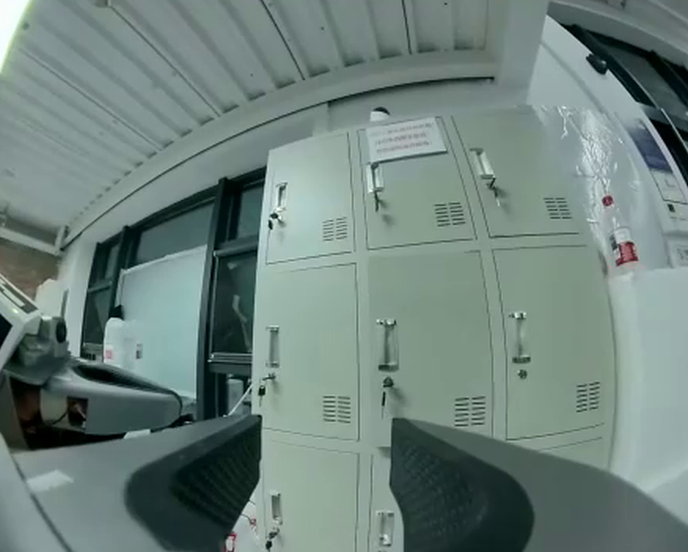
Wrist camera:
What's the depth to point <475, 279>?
0.49m
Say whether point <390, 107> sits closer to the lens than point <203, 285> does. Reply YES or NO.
YES
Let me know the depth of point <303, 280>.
0.60m
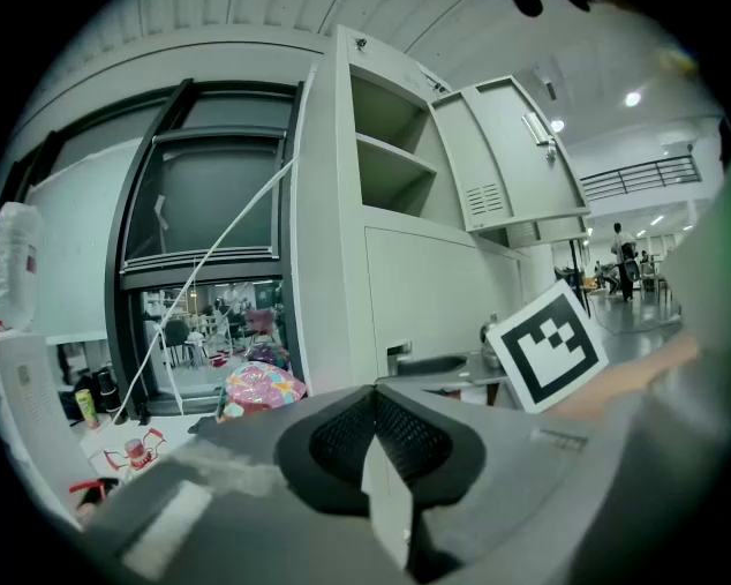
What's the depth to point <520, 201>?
0.24m
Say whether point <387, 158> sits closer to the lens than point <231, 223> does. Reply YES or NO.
YES
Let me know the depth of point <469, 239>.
0.31m
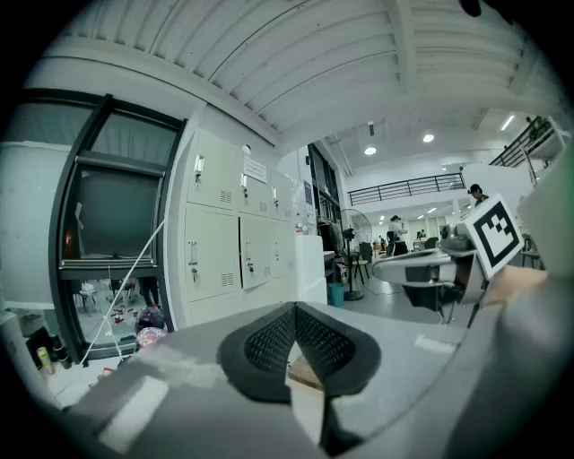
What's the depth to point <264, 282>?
0.84m
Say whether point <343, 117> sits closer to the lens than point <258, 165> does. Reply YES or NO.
NO
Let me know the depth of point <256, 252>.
0.83m
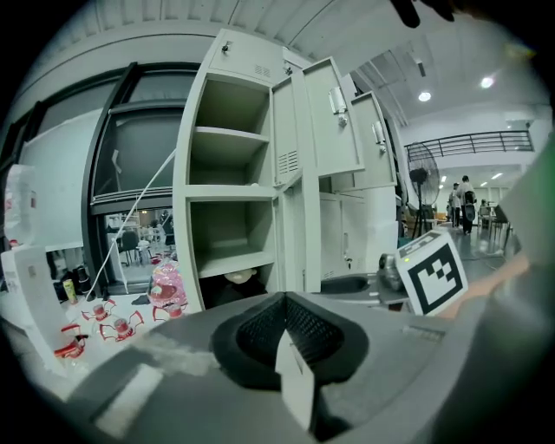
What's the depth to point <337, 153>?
0.27m
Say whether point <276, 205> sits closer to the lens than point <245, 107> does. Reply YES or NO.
YES
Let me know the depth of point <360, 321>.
0.05m
